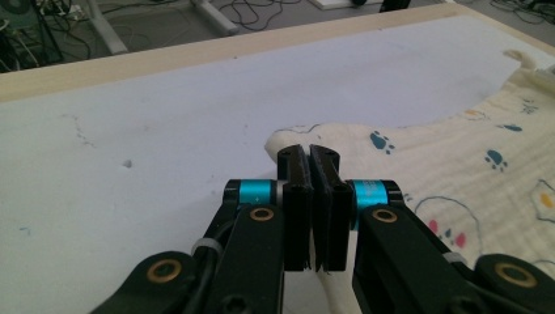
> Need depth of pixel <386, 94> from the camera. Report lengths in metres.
0.268 m
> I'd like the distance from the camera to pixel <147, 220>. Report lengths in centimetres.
15.9 cm
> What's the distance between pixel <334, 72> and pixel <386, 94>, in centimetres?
5.5 cm
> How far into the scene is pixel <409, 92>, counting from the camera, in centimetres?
27.6 cm
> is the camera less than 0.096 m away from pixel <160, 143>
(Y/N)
N
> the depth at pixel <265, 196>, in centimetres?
8.5 cm
